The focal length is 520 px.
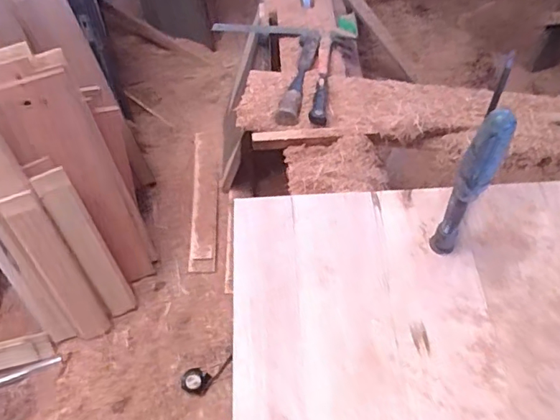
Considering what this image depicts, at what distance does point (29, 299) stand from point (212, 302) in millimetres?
507

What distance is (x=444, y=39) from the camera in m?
1.799

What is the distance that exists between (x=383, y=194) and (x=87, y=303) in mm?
1071

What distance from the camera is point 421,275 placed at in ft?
2.055

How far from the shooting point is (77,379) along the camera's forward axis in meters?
1.450

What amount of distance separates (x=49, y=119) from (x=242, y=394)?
1019 mm

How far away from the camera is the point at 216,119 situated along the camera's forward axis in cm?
194.0

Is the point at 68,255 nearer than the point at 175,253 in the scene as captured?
Yes

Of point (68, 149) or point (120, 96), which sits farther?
point (120, 96)

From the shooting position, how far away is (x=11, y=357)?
1.470 meters

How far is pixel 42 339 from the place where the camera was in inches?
58.19

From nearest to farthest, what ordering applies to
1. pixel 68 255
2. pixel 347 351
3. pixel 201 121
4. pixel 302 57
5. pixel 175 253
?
pixel 347 351 < pixel 302 57 < pixel 68 255 < pixel 175 253 < pixel 201 121

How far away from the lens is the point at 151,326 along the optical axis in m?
1.507

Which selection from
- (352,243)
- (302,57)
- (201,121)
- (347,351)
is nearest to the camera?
(347,351)

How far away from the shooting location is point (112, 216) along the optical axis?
1568 millimetres

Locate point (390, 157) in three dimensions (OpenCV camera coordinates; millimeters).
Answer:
(198, -94, 921)

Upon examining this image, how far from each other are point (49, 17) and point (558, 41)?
1.806m

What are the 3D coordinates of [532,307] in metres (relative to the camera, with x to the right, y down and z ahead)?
(0.292, 0.113, 0.597)

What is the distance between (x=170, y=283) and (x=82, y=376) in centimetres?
35.2

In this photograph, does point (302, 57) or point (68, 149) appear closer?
point (302, 57)

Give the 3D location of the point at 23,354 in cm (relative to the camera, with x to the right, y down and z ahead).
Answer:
(-72.7, 41.0, 147.3)

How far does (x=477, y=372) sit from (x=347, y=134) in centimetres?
48.5

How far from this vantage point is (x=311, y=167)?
913 millimetres
